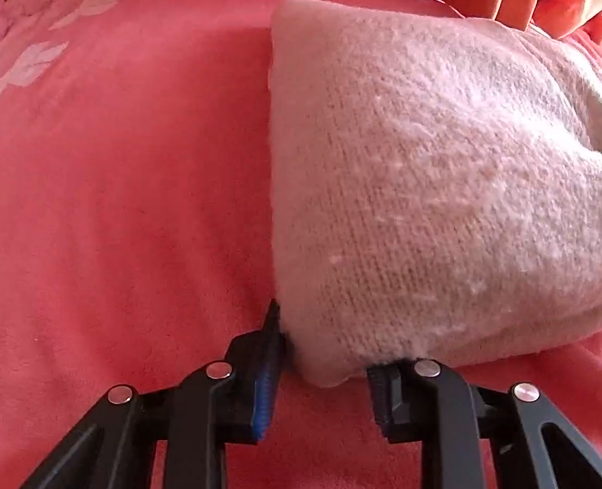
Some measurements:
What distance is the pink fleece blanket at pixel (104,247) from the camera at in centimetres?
In this image, the depth of the pink fleece blanket at pixel (104,247) is roughly 13.8 centimeters.
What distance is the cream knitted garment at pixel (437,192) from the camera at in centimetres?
In this image, the depth of the cream knitted garment at pixel (437,192) is roughly 8.9 centimeters.
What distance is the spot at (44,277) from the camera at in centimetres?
In this image, the depth of the spot at (44,277) is roughly 12.4 centimeters.
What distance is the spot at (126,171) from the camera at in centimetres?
In this image, the depth of the spot at (126,171) is roughly 15.8 centimeters.
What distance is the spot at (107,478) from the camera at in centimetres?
In this image, the depth of the spot at (107,478) is roughly 4.5 centimeters.
